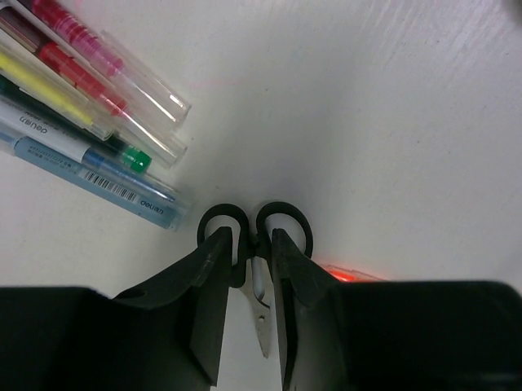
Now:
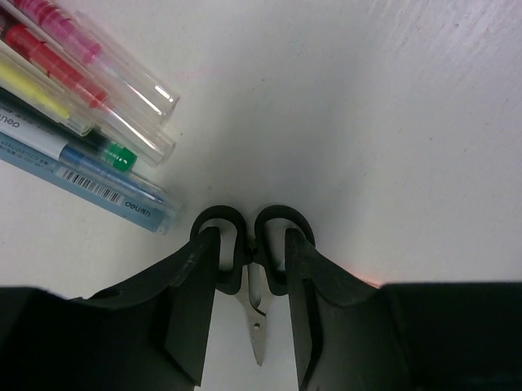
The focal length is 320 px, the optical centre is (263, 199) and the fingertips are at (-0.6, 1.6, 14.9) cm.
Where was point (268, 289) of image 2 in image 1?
[271, 281]
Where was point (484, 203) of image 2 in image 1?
[468, 201]
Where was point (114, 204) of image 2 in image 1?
[130, 202]
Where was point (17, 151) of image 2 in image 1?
[44, 154]
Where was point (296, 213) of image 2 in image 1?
[294, 208]
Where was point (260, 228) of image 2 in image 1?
[261, 223]
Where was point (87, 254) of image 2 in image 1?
[103, 251]
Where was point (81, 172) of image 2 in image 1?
[101, 173]
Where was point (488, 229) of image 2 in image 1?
[472, 225]
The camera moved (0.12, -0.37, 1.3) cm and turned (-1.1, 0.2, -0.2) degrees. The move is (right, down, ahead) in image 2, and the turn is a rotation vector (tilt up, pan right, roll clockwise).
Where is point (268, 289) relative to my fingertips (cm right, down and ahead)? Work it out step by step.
Match in image 1: (271, 281)
Lens distortion: small
Without the rotation = (271, 281) rotated by (1.1, -0.2, 0.2) degrees = (270, 275)
Shift in y = 275 - 289 = -14 px
Pixels from centre = 275 - 199 = 76 px
Depth = (focal length * move down - pixels from centre * move ahead) / shift = (320 * (-0.37) - 76 * 1.3) / (-14) = (-118.4 - 98.8) / (-14) = -217.2 / (-14) = 15.5 cm
Right of the camera = (x - centre x) * depth / focal length = (268 - 263) * 15.5 / 320 = 0.2 cm
Down from the camera = (y - centre y) * depth / focal length = (289 - 199) * 15.5 / 320 = 4.4 cm
Offset = (right, down, depth) - fingertips = (0.2, 4.4, 15.5) - (-0.6, 1.6, 14.9) = (0.8, 2.8, 0.6) cm
Would the fingertips close on that exact spot? no
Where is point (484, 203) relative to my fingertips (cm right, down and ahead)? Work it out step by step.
Match in image 1: (468, 201)
Lens distortion: small
Without the rotation = (468, 201) rotated by (1.1, -0.2, 0.2) degrees = (466, 196)
Shift in x = 466 - 484 = -18 px
Pixels from centre = 466 - 263 = 203 px
Depth = (focal length * move right - pixels from centre * move ahead) / shift = (320 * 0.12 - 203 * 1.3) / (-18) = (38.4 - 263.9) / (-18) = -225.5 / (-18) = 12.5 cm
Right of the camera = (x - centre x) * depth / focal length = (484 - 263) * 12.5 / 320 = 8.6 cm
Down from the camera = (y - centre y) * depth / focal length = (203 - 199) * 12.5 / 320 = 0.2 cm
Offset = (right, down, depth) - fingertips = (8.6, 0.2, 12.5) - (-0.6, 1.6, 14.9) = (9.2, -1.4, -2.4) cm
Would the fingertips close on that exact spot? no
